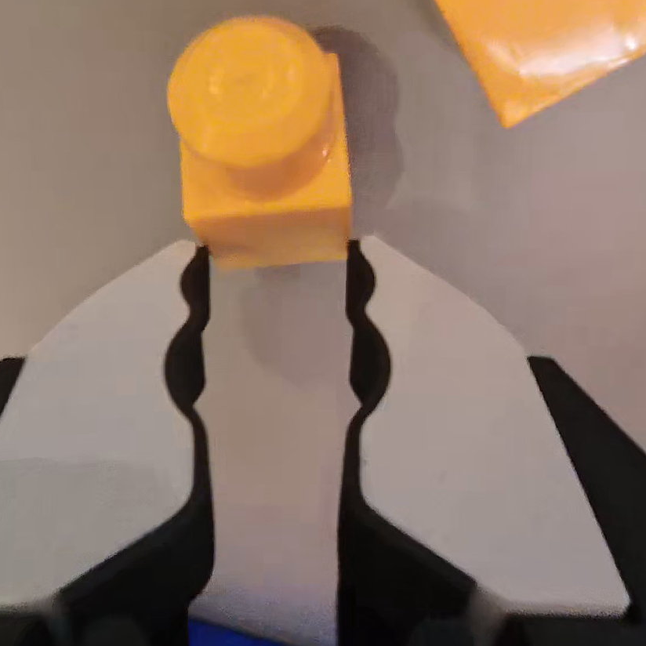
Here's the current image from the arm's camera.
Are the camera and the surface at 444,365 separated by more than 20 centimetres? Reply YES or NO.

NO

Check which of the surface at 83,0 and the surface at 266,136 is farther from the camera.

surface at 83,0

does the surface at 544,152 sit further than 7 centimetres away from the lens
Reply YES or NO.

YES

